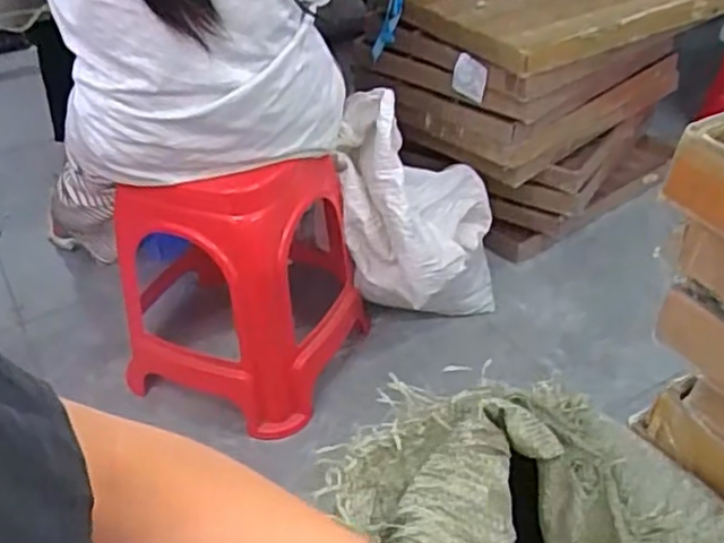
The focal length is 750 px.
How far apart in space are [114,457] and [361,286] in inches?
41.92

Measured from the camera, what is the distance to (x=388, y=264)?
4.376ft

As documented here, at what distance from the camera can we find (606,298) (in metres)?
1.480

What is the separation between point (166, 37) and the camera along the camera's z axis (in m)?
0.857

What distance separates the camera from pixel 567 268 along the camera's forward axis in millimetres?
1677

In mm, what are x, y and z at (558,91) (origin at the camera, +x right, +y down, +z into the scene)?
(361, -332, 1375)

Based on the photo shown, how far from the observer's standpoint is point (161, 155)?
1.013 metres

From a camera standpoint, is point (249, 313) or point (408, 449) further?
point (249, 313)

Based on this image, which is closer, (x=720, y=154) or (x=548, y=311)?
(x=720, y=154)

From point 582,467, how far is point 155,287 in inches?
48.95

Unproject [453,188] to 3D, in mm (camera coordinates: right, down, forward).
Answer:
(171, -156, 1403)

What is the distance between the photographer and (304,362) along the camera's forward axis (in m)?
1.219

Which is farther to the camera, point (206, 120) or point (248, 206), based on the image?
point (248, 206)

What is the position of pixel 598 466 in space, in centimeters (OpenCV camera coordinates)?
(16.5, 13.6, 51.8)

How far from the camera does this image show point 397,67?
5.022ft

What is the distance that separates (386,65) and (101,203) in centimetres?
64.2

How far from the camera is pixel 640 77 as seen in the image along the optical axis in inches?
65.87

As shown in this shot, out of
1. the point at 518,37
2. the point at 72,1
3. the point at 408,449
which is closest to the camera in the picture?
the point at 408,449

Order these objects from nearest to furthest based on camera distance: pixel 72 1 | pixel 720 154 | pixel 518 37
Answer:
1. pixel 720 154
2. pixel 72 1
3. pixel 518 37

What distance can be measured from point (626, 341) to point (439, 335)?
0.356m

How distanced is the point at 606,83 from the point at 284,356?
2.930 feet

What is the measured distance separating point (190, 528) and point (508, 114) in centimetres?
117.0

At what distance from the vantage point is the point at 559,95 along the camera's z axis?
1.387 metres
